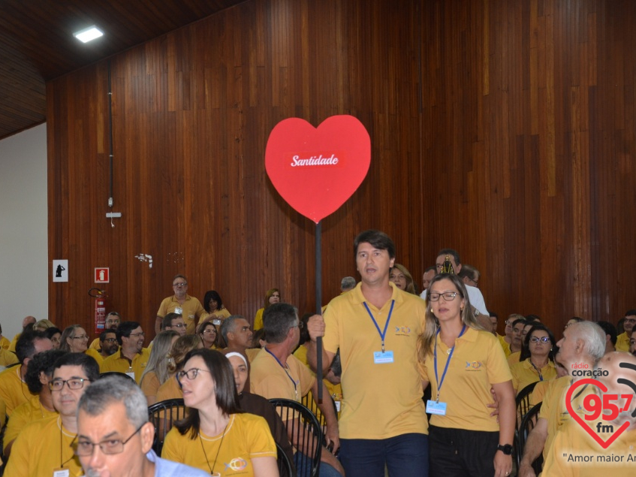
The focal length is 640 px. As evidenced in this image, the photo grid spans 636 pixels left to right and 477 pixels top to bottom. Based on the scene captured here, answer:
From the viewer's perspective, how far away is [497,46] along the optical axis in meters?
8.49

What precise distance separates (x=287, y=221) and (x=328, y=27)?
2.85 m

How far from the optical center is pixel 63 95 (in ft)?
31.7

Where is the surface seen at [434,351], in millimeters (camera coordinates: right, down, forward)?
(525, 512, 2871)

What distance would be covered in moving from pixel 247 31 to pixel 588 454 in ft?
26.1

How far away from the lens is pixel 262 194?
8.94m

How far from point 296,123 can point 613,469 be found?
2.24 metres

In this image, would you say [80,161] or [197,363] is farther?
[80,161]

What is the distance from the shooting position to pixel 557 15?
26.5 ft

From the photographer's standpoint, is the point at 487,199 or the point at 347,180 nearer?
the point at 347,180

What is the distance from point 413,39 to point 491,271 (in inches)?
146

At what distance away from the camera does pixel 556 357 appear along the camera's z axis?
3.47 meters

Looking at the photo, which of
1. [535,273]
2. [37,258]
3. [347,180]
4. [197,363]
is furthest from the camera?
[37,258]

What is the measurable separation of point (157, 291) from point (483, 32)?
580 cm

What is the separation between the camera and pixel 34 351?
405cm

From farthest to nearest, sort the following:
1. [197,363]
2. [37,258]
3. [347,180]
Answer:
[37,258], [347,180], [197,363]

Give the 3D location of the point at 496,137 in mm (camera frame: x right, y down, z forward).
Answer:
(2374, -1347, 8455)

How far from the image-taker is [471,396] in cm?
278

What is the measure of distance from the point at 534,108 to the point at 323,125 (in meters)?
5.55

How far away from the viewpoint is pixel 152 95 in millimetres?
9263

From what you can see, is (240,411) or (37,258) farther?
(37,258)

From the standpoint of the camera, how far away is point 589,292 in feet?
25.5

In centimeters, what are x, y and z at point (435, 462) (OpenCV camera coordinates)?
(52, 99, 281)
